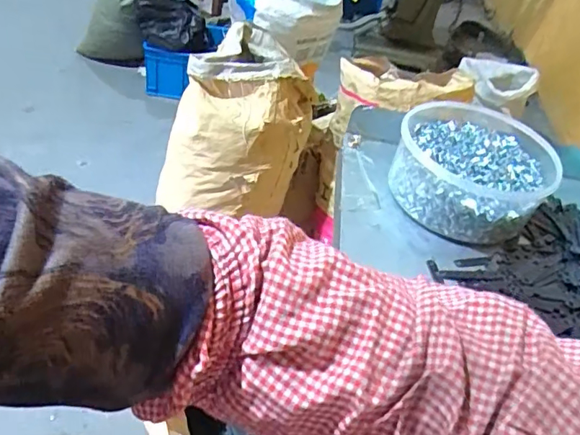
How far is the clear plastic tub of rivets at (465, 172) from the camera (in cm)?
53.0
